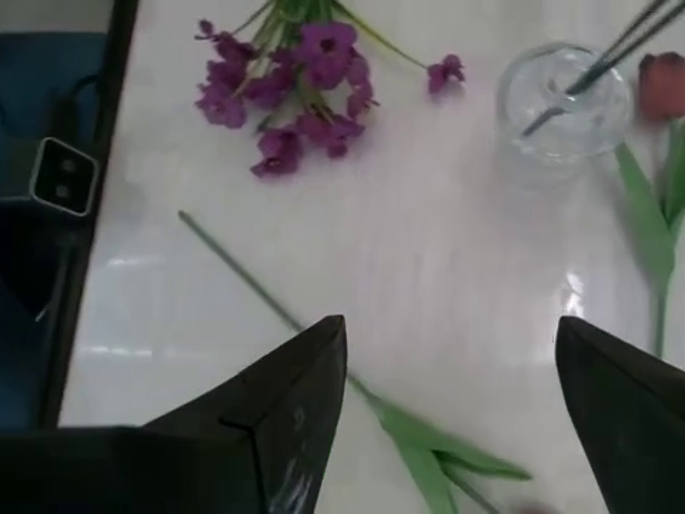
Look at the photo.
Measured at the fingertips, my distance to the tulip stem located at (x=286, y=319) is 21.6cm.
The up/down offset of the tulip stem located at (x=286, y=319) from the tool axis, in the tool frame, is 8.7cm down.
